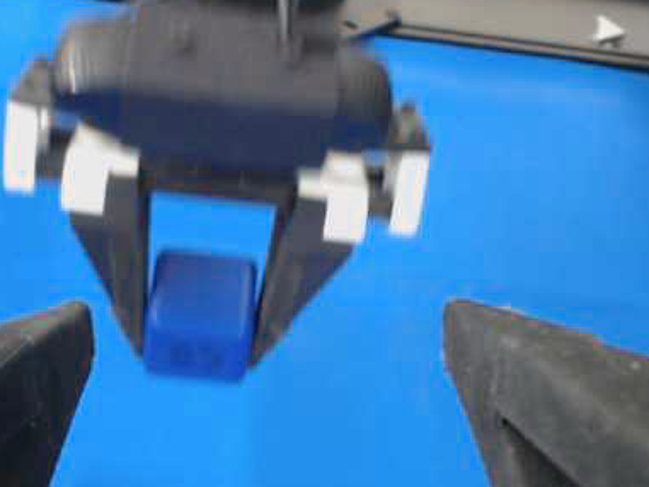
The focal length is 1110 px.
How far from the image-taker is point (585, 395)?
0.346 feet

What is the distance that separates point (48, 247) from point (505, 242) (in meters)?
0.251

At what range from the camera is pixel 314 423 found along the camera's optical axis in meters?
0.509

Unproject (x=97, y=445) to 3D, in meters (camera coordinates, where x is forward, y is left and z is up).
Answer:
(0.475, 0.098, -0.088)

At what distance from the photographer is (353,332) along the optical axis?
1.825 feet

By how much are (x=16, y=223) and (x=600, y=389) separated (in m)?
0.502

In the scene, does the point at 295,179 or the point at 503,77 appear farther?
the point at 503,77

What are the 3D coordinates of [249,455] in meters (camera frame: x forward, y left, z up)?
(0.488, 0.033, -0.094)

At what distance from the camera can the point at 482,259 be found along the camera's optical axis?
2.014 feet

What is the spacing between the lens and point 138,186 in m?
0.301

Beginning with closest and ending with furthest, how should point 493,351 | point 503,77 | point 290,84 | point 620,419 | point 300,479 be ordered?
point 620,419
point 493,351
point 290,84
point 300,479
point 503,77

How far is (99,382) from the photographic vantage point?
1.648ft

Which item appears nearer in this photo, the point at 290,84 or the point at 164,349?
the point at 290,84

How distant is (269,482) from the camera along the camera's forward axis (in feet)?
1.570

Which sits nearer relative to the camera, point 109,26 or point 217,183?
point 109,26

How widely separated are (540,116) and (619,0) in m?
0.205

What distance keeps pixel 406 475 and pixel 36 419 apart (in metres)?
0.380

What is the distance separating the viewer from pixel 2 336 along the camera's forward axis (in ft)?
0.424

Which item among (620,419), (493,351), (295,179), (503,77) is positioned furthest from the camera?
(503,77)

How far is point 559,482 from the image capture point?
0.127m

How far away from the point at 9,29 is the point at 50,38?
2.6cm

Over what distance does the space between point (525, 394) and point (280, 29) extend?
17.5 cm

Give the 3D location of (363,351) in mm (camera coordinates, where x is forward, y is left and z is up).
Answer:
(548, -19, -54)
